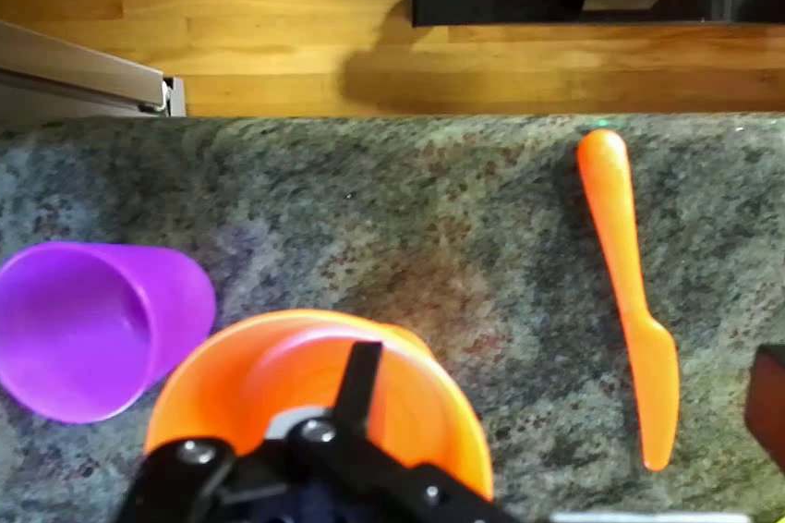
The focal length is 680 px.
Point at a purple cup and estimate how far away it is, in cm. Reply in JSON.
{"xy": [96, 310], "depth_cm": 34.5}
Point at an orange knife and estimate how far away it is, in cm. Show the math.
Position in the image: (605, 173)
Edge pixels: (599, 129), (671, 455)
Span in pixels = √((671 - 599)² + (455 - 129)²) = 334 px
Actual span ≈ 16.7 cm
Depth = focal length · actual span / span in pixels = 680 · 16.7 / 334 = 34.0 cm
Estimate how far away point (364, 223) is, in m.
0.34
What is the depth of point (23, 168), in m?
0.36
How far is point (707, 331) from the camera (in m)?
0.34
